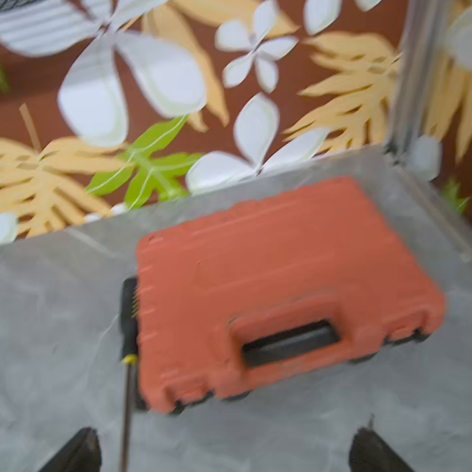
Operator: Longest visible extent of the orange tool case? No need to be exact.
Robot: 10 in.
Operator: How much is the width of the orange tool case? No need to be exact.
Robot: 7 in.
